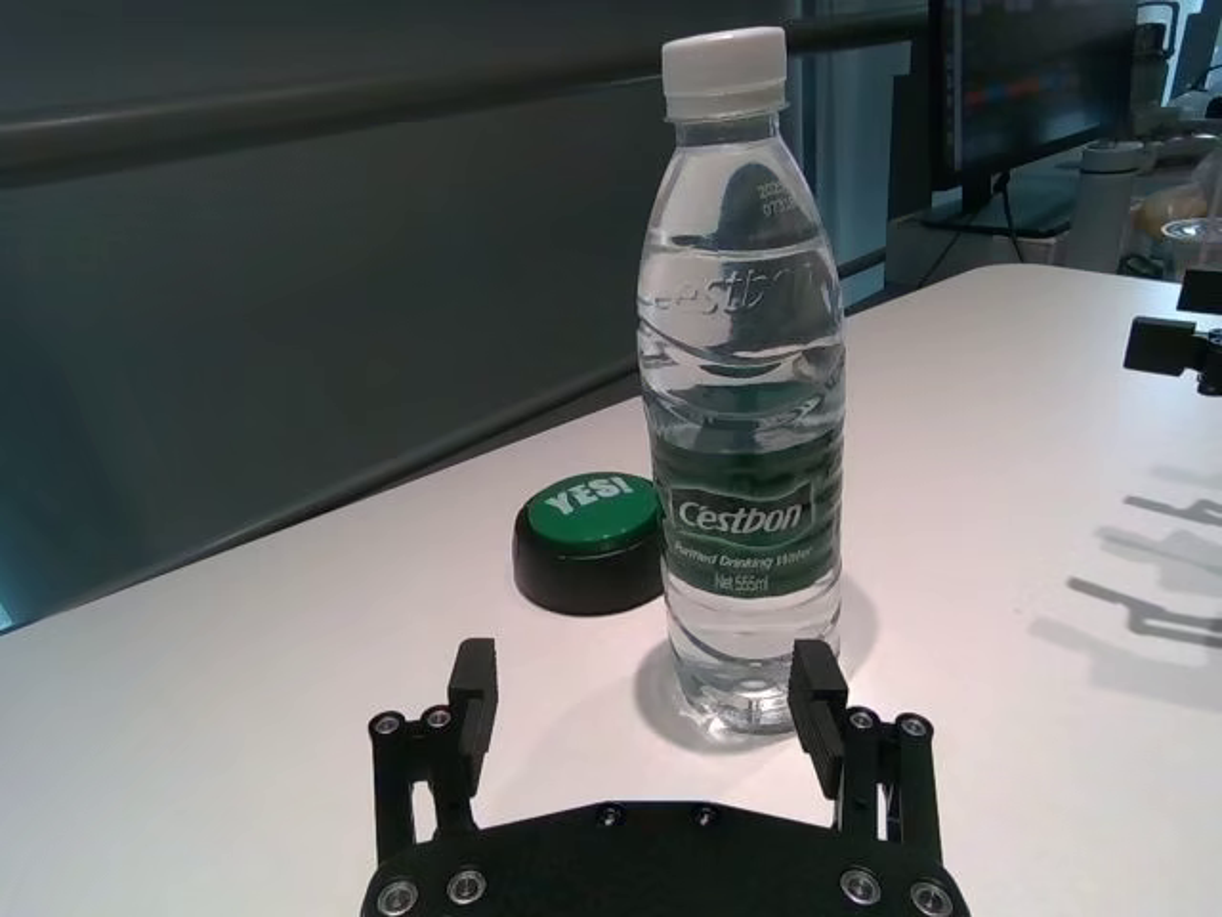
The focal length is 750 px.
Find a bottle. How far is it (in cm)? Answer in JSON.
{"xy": [745, 440], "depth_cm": 21.2}
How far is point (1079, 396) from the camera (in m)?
0.47
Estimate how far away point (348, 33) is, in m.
0.81
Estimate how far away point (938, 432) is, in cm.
45.8
